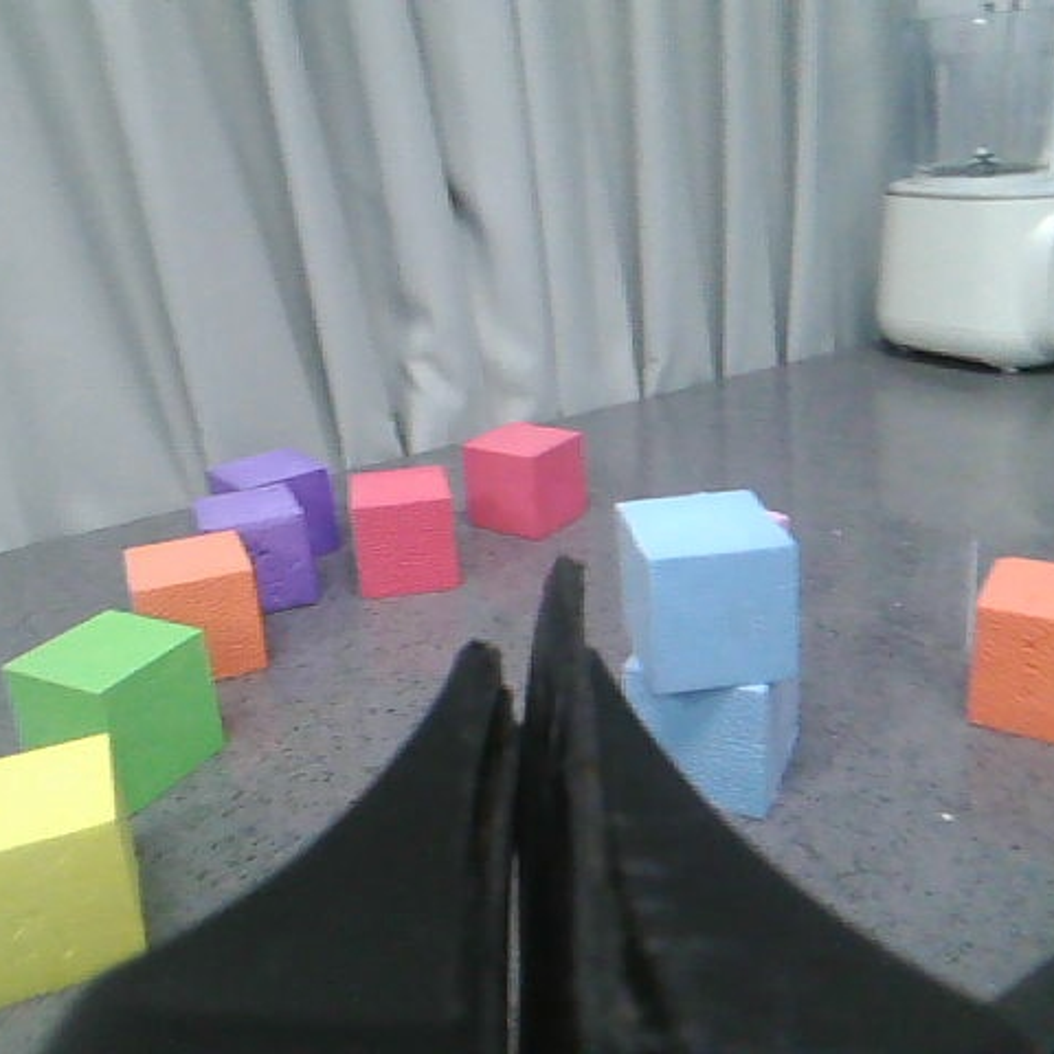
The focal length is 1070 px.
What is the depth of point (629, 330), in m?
1.020
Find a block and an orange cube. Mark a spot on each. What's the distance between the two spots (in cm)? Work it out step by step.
Block: at (27, 866), depth ≈ 35.8 cm
Orange cube: at (194, 580), depth ≈ 55.1 cm
Difference in the image plane ≈ 7.6 cm
Depth difference = 55.1 - 35.8 = 19.3 cm
Straight-line distance = √(difference in the image plane² + depth difference²) = √(7.6² + 19.3²) = 20.7 cm
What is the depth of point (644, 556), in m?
0.412
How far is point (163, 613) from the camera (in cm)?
54.9
